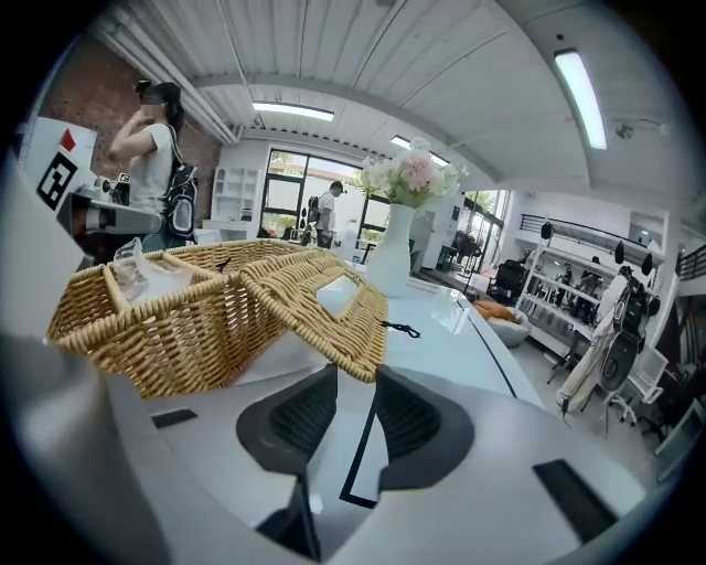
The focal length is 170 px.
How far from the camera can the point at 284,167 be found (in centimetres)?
339.2

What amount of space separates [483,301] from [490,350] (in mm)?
2646

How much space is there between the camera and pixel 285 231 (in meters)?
4.008

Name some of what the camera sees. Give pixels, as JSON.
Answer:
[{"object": "lid", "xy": [310, 299]}]

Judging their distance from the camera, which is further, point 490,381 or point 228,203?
point 228,203

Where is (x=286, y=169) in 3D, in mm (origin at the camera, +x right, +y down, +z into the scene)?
(-1702, -2821, 3431)

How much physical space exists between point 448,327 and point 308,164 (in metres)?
4.661

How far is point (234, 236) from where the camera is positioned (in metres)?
3.215

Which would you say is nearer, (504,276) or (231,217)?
(504,276)

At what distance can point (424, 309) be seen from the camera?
0.345m

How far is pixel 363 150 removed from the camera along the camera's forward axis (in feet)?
11.192

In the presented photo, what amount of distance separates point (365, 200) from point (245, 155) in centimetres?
319.9

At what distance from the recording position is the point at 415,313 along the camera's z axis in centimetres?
31.5

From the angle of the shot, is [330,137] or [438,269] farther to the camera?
[438,269]

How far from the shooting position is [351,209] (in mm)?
4279

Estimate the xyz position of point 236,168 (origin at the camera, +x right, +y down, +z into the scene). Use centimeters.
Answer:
(-258.6, -252.7, 272.2)

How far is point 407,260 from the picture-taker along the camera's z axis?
0.351 m

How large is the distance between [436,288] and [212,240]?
1.996 m
